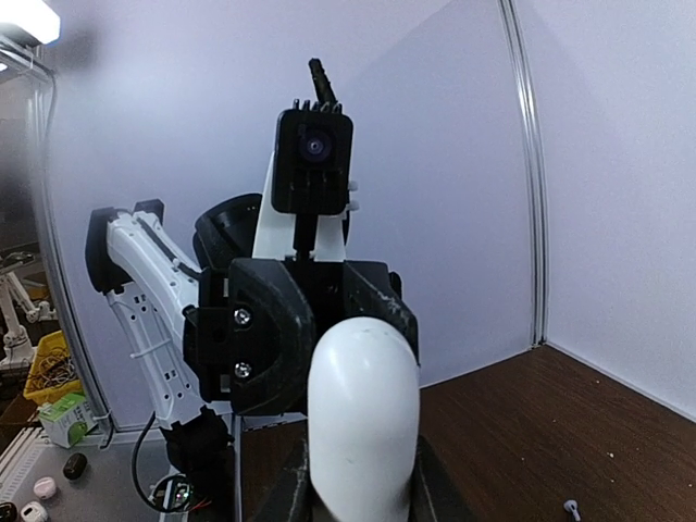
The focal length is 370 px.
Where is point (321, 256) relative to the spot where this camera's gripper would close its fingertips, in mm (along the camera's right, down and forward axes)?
(-18, -56, 93)

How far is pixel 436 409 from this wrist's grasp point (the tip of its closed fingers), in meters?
0.599

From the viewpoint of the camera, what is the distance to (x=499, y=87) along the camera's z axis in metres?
0.715

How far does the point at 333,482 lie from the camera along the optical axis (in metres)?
0.065

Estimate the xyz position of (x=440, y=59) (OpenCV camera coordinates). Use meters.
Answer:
(0.180, -0.409, 0.670)

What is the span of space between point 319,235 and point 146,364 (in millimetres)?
362

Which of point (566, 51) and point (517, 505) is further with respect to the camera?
point (566, 51)

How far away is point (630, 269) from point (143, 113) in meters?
0.929

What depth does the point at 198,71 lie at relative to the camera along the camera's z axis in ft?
1.818

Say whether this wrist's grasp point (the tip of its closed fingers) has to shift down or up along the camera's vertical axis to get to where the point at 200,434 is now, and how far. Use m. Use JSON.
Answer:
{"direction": "down", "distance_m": 0.178}

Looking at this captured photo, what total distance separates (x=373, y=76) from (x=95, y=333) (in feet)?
2.372

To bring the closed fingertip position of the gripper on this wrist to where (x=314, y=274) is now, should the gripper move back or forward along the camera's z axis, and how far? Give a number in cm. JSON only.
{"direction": "forward", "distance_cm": 7.3}

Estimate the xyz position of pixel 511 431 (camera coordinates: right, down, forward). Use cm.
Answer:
(26.1, 28.4, 52.4)

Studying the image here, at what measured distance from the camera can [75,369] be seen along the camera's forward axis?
1.845ft

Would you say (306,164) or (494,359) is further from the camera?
(494,359)

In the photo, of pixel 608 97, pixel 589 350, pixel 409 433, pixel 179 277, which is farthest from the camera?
pixel 589 350

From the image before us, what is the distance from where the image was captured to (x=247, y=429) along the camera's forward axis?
634 mm

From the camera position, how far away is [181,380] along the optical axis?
1.397 ft

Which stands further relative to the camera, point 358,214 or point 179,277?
point 358,214

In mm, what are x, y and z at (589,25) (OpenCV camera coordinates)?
(455, -447, 509)

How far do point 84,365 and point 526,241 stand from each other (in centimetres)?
99.1

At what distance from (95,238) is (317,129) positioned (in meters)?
0.348

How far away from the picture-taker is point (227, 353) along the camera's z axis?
0.510ft

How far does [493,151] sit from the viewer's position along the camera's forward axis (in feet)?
2.412

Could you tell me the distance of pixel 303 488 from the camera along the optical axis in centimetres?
7.1

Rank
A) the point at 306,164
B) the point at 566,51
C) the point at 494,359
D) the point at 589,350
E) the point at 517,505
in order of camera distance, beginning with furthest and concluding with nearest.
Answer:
the point at 494,359, the point at 589,350, the point at 566,51, the point at 517,505, the point at 306,164

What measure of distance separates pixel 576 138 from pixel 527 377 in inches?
19.69
